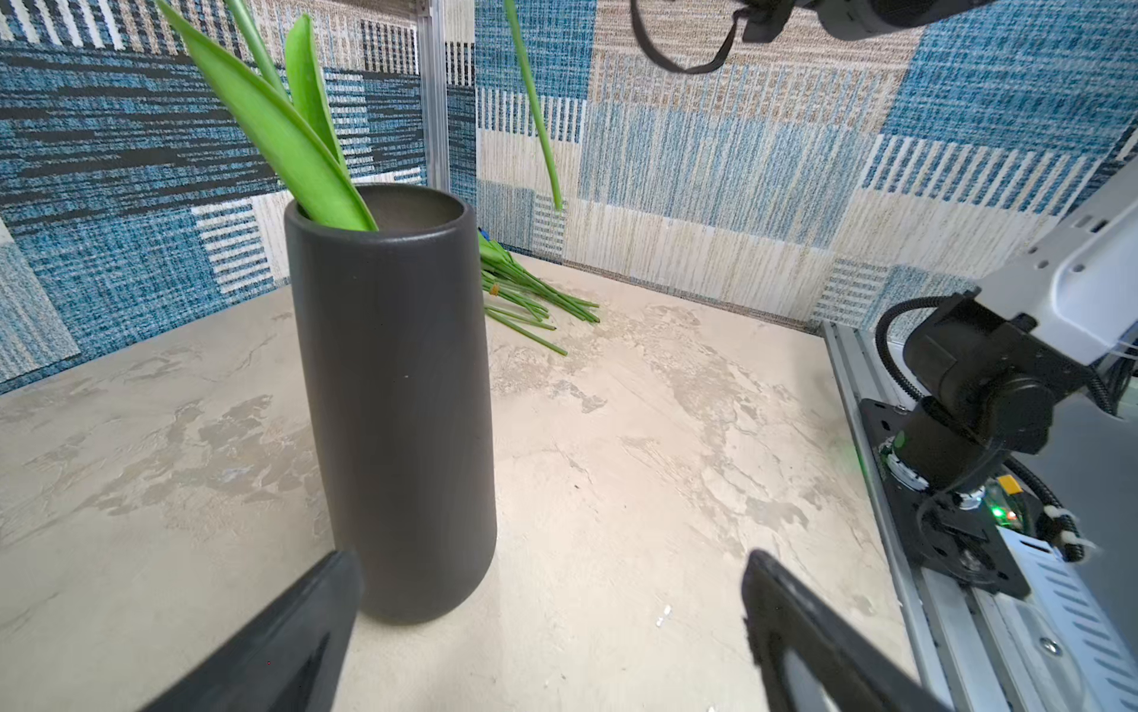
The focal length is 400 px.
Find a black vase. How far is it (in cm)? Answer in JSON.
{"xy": [385, 288], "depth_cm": 13.8}
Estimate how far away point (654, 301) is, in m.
0.63
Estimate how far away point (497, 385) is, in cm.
42.4
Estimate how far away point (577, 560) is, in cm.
27.4
